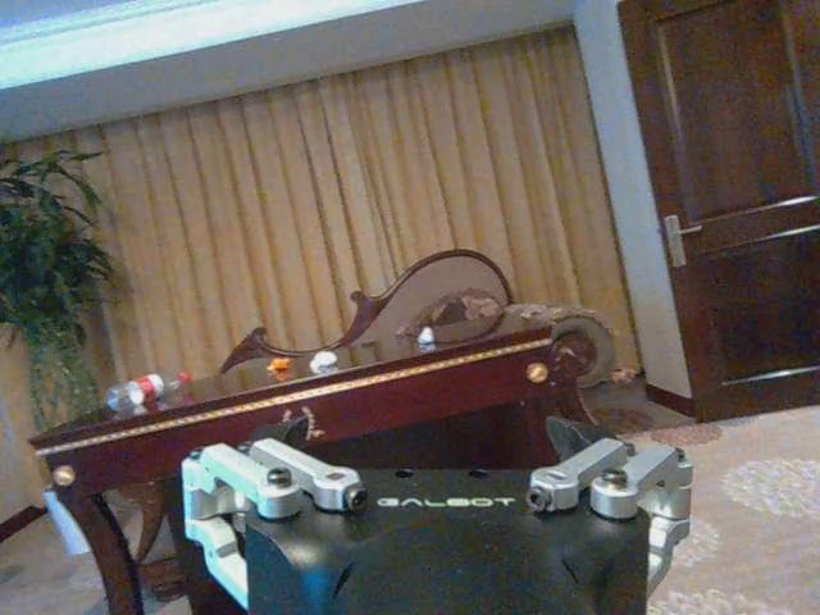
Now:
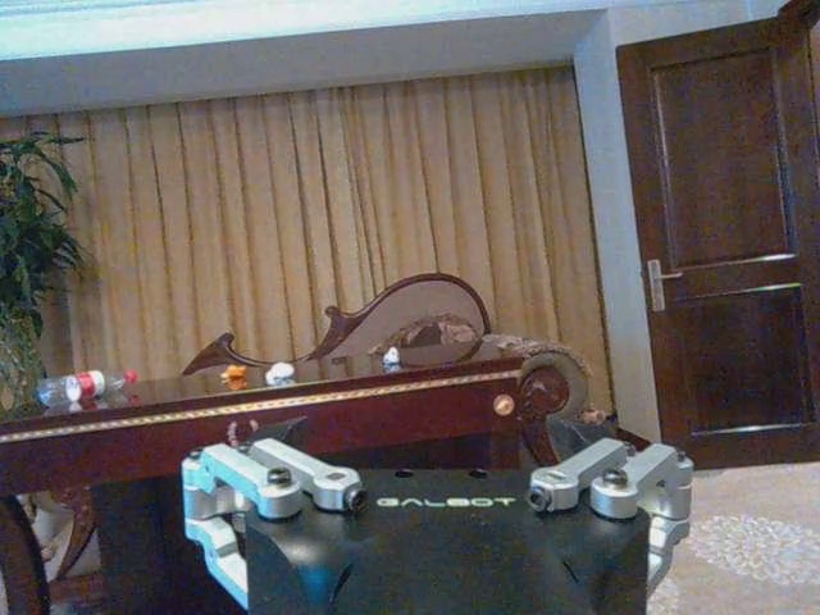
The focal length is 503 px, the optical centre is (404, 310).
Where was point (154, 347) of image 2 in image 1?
[189, 347]
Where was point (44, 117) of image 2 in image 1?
[60, 135]
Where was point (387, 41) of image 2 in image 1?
[385, 23]
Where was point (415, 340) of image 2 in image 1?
[441, 317]
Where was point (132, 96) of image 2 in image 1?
[142, 105]
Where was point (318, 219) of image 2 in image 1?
[333, 207]
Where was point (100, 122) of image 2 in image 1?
[114, 134]
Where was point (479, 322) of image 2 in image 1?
[502, 293]
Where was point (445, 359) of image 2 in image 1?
[473, 334]
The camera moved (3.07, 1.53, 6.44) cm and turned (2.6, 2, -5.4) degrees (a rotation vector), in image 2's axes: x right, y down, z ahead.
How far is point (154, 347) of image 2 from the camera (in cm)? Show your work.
Same point in image 1: (189, 347)
Lens distortion: small
With the camera's turn undone = (189, 347) rotated by (-2.6, -2, 5.4) degrees = (163, 349)
Parallax in x = 163 − 154 = 9 px, too small to triangulate
Estimated depth ≈ 305.5 cm
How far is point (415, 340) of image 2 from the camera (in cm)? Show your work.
Same point in image 1: (441, 317)
Lens distortion: small
With the camera's turn undone = (441, 317) rotated by (-2.6, -2, 5.4) degrees = (422, 342)
Parallax in x = 422 − 415 = 7 px, too small to triangulate
Estimated depth ≈ 234.1 cm
